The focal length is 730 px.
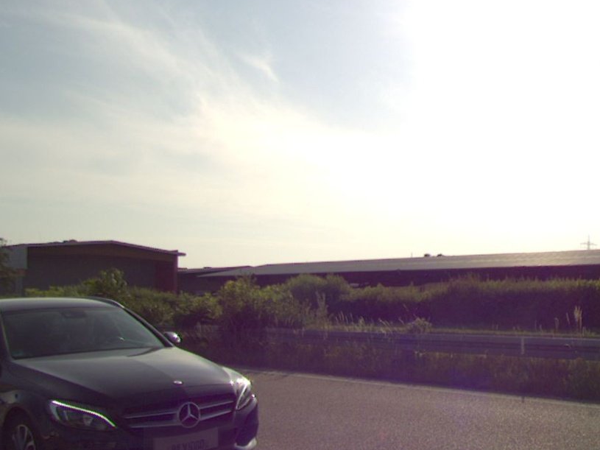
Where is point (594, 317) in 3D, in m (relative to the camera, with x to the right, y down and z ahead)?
(13.70, 4.11, 32.48)

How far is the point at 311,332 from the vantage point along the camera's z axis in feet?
50.3

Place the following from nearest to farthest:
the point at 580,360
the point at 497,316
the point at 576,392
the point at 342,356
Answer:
the point at 576,392, the point at 580,360, the point at 342,356, the point at 497,316

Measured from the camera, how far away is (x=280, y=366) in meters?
14.4

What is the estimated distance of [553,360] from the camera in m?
10.8

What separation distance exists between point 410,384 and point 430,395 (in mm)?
1171

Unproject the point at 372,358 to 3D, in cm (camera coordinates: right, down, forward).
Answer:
(132, 234, 1309)

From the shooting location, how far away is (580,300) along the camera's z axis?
32.9 meters

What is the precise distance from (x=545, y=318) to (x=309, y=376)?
24462 mm

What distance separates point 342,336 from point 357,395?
147 inches

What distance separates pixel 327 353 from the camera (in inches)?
567

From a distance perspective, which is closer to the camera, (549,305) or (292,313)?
(292,313)

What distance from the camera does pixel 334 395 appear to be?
10627mm

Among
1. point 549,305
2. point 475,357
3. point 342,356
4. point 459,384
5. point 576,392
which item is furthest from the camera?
point 549,305

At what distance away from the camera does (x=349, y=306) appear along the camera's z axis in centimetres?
4587

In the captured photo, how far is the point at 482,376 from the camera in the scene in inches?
433

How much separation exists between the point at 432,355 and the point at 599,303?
884 inches

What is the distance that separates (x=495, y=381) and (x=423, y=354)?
211 cm

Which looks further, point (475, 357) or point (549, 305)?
point (549, 305)

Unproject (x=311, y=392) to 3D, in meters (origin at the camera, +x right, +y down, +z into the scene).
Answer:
(0.18, 2.41, 10.80)

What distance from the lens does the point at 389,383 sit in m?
11.7

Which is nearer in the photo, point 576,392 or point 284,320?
point 576,392

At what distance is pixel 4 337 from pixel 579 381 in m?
7.36
